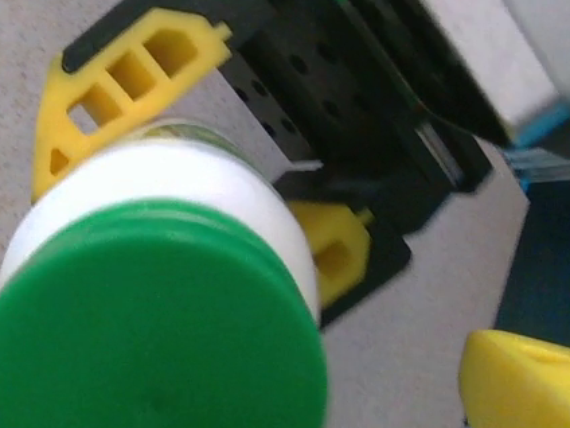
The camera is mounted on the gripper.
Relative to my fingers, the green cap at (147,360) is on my left.
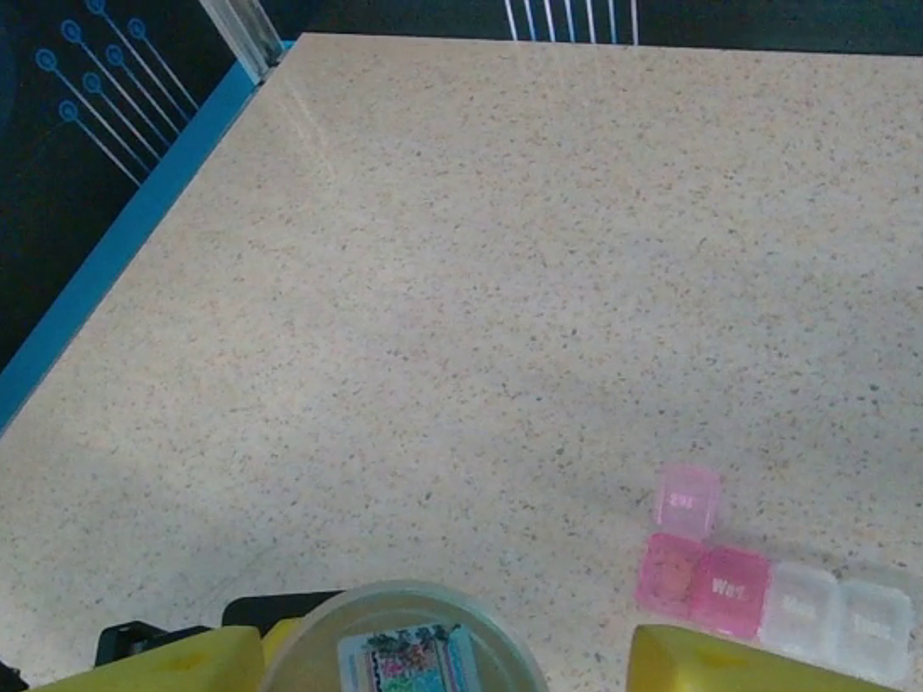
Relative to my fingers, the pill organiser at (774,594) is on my right.
